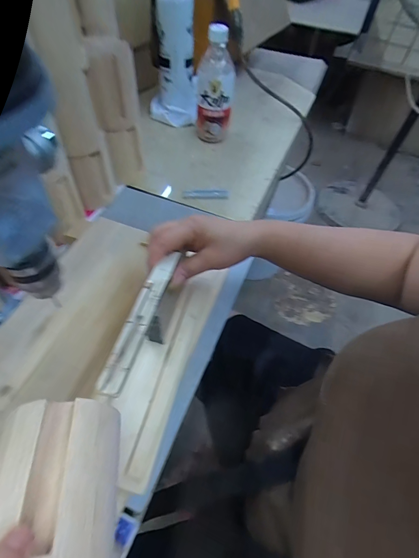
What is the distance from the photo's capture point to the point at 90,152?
17.41 inches

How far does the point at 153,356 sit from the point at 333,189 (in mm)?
1586

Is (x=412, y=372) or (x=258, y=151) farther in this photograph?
(x=258, y=151)

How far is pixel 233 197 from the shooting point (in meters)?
0.546

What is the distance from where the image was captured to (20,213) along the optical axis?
0.171 metres

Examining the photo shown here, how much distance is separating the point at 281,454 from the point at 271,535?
0.064 metres

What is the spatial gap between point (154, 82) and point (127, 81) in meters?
0.271

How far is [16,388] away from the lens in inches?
12.08

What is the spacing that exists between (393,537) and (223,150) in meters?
0.604

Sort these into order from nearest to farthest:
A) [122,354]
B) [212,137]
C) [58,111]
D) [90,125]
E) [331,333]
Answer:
1. [122,354]
2. [58,111]
3. [90,125]
4. [212,137]
5. [331,333]

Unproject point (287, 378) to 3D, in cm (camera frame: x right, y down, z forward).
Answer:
(10.8, 13.8, 42.8)

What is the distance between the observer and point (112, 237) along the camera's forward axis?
1.408ft

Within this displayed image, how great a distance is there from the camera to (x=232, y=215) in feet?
1.734

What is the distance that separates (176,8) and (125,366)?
648 millimetres

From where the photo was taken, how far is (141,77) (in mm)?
672

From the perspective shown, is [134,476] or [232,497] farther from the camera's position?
[232,497]

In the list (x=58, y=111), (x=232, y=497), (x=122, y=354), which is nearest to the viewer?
(x=122, y=354)

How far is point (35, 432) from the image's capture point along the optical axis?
19.5 cm

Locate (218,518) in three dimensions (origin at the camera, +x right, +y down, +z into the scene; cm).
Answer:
(0.9, 24.1, 31.1)

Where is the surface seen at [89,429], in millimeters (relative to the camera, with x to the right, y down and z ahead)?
(-81, 101, 208)

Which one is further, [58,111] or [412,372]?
[58,111]

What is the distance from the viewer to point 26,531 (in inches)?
6.38

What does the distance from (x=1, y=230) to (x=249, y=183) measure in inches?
18.59
